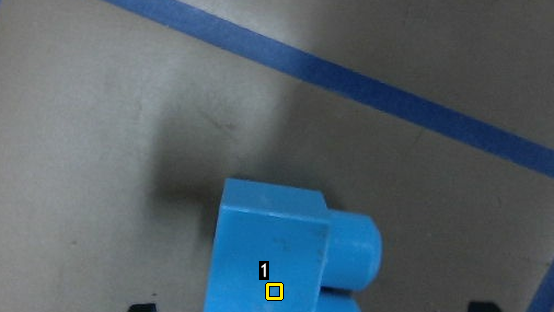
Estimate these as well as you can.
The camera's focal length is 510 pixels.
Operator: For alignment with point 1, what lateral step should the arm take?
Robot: Left: 1.3 cm.
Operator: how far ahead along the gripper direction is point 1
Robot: 0.9 cm.
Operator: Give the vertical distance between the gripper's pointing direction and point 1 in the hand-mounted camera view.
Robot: Up: 0.2 cm.
